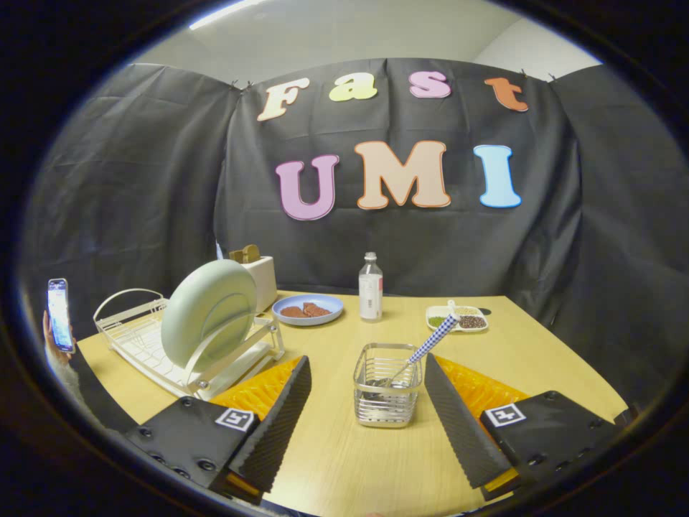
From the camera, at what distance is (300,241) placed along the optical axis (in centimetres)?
99.7

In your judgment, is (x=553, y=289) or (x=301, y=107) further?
(x=301, y=107)

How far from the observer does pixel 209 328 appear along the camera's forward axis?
25.9 centimetres

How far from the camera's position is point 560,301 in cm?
60.3

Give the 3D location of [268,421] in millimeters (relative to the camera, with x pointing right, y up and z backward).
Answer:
(-32, -71, -66)

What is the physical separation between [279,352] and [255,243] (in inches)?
29.81

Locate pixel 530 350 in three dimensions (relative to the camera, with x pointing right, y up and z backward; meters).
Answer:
(0.348, -0.199, -0.308)

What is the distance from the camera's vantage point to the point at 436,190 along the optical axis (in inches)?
31.09

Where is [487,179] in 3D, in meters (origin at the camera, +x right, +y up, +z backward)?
(0.518, 0.345, -0.708)

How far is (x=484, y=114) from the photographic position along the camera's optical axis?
65.7 cm

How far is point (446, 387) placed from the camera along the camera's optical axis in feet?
0.299

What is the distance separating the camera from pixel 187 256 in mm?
918

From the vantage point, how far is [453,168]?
756 mm

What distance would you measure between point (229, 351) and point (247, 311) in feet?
0.257

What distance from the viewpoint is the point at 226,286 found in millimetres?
280

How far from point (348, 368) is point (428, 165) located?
0.812 metres

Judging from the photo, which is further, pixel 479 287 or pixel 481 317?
pixel 479 287

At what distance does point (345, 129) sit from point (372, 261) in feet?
2.290

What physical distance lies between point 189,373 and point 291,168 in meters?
0.966

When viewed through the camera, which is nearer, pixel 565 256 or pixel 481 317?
pixel 481 317

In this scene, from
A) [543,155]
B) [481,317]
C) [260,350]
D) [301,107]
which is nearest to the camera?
[260,350]

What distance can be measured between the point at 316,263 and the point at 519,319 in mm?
792

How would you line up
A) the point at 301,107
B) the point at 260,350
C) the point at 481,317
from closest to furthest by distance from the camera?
1. the point at 260,350
2. the point at 481,317
3. the point at 301,107
